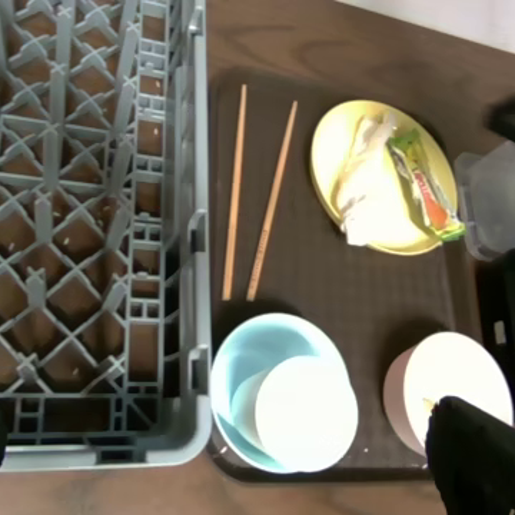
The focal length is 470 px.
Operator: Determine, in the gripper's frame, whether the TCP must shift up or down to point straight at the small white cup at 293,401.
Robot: down
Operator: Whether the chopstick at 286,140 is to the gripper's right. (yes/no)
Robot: yes
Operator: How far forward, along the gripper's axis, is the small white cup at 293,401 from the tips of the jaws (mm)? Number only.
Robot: 171
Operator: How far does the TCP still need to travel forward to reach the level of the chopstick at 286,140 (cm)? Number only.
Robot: 42.8
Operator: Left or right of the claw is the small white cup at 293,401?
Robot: right
